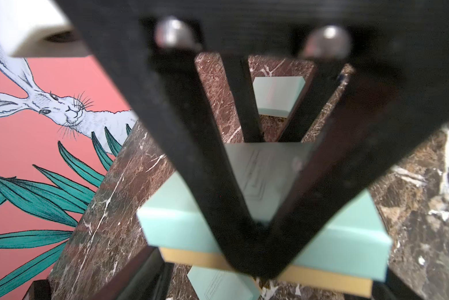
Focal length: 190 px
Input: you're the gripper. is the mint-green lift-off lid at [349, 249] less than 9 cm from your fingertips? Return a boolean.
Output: true
